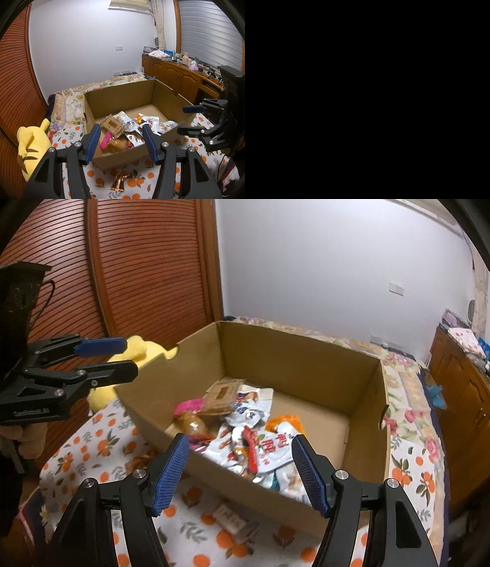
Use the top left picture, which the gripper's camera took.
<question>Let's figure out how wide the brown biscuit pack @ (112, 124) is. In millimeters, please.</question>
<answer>50 millimeters</answer>
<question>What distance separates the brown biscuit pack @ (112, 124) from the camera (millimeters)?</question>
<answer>295 millimeters</answer>
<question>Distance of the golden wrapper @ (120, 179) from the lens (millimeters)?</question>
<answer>168 millimeters</answer>
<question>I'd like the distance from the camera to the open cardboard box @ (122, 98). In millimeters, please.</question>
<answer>369 millimeters</answer>
